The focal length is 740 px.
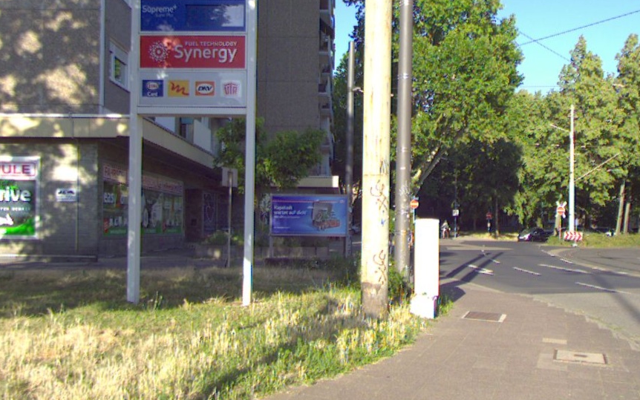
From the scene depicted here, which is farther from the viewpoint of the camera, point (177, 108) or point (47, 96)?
point (47, 96)

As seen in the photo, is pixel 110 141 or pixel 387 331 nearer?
pixel 387 331

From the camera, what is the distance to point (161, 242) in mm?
29756

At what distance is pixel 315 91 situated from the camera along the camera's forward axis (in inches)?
1856

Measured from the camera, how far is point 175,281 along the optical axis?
486 inches

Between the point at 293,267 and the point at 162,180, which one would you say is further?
the point at 162,180

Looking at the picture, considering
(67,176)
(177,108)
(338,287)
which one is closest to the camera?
(177,108)

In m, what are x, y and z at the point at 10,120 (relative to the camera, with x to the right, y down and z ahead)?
(-9.11, -2.23, 21.84)

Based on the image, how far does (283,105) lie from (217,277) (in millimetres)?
34613

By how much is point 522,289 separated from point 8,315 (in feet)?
35.4

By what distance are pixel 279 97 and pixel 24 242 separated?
26913mm

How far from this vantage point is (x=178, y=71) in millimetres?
10502

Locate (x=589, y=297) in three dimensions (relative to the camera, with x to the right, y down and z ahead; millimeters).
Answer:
(5671, 1972, 15437)

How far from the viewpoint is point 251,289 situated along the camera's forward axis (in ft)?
38.3

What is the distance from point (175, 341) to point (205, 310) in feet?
7.40

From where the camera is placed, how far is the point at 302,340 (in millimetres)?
7274

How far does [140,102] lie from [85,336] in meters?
4.45

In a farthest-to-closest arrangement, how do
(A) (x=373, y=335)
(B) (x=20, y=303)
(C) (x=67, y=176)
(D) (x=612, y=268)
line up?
(D) (x=612, y=268), (C) (x=67, y=176), (B) (x=20, y=303), (A) (x=373, y=335)

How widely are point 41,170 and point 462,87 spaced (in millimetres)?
41504

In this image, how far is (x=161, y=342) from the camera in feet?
22.1

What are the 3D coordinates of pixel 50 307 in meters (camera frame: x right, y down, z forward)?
(-3.41, 1.32, 9.32)

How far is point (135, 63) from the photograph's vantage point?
1051cm

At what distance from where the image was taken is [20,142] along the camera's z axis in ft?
73.0
